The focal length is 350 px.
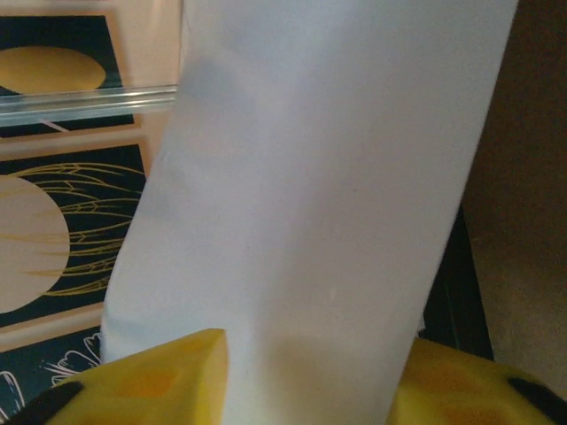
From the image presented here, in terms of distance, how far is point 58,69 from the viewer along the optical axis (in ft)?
1.99

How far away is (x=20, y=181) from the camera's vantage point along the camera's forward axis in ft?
2.19

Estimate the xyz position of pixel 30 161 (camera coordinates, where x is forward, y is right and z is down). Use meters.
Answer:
(0.678, -0.495, -0.107)

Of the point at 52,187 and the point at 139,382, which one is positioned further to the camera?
the point at 52,187

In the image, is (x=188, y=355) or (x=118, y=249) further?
(x=118, y=249)

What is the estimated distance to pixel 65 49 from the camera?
559mm

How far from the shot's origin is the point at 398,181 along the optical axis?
7.8 cm

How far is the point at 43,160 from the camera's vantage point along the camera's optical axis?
2.248 ft

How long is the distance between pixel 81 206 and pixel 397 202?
75.3 cm

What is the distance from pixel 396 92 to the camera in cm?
8.2

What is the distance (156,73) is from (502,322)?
0.73 meters

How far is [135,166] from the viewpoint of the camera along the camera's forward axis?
736 mm

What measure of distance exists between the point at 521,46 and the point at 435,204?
0.06 m

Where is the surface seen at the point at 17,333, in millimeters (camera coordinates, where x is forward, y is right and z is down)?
(636, -488, 215)

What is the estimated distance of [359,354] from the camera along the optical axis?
2.97 inches

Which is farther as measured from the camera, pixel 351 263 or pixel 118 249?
pixel 118 249

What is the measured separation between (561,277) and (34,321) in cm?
79.2

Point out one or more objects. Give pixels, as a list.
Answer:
- white sheet [328,176]
